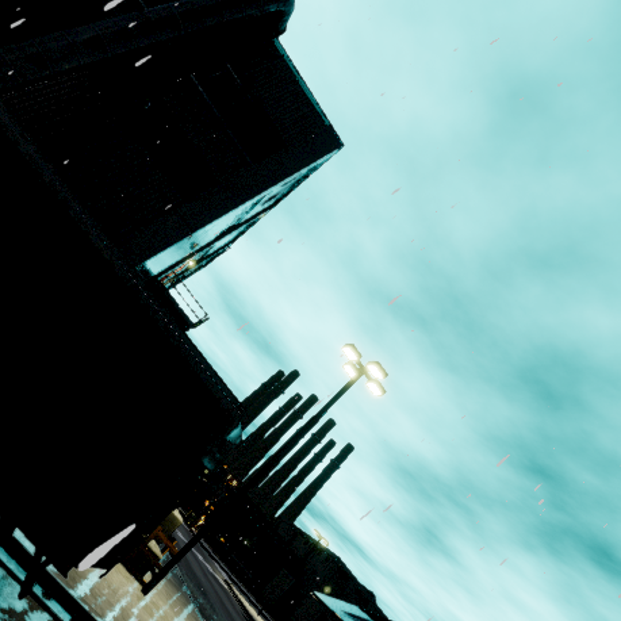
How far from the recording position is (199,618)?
57.9 ft

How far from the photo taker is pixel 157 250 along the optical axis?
46.5ft

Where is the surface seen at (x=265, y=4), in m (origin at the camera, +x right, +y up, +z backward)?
(-1.51, 10.93, -15.29)

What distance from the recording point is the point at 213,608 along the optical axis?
25.6 m

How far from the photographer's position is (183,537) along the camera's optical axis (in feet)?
145

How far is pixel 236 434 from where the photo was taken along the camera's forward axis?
7253 mm

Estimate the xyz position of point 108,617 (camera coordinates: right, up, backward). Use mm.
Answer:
(-3959, -6119, -9290)

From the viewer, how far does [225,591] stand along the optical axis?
39.7 m

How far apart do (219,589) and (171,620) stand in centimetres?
2763

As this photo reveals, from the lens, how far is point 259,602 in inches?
2836

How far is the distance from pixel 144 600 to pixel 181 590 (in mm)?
7411

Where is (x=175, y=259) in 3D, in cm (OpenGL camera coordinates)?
(-617, 246, -2081)

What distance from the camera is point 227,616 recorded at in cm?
2866

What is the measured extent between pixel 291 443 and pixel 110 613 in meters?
6.99

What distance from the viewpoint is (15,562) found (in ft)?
26.8
